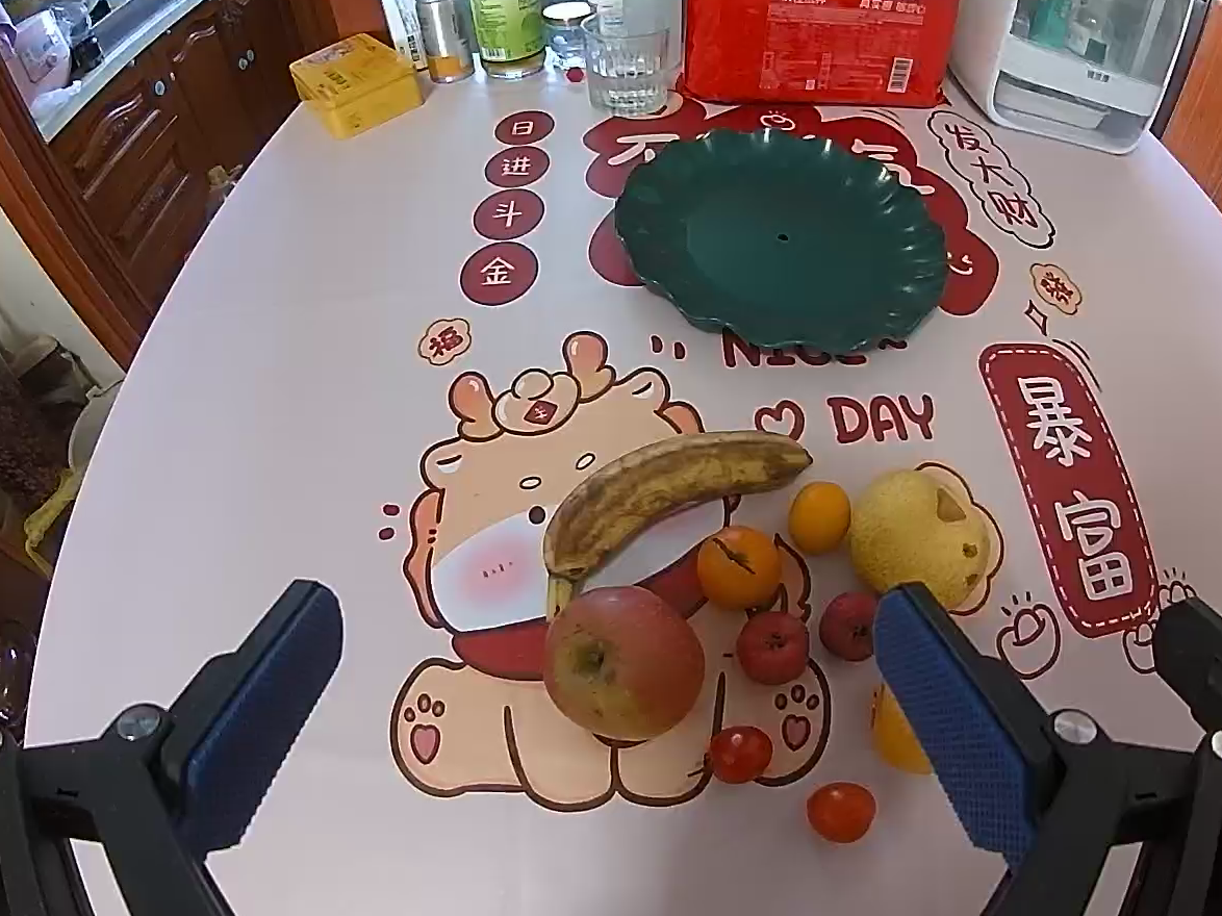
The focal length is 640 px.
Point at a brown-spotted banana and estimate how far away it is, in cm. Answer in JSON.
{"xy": [659, 479], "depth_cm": 30.6}
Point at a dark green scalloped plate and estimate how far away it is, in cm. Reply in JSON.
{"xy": [781, 238], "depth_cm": 43.7}
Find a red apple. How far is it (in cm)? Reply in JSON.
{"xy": [625, 662], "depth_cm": 23.2}
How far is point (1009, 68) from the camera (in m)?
0.486
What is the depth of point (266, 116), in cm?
165.1
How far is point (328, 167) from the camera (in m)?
0.550
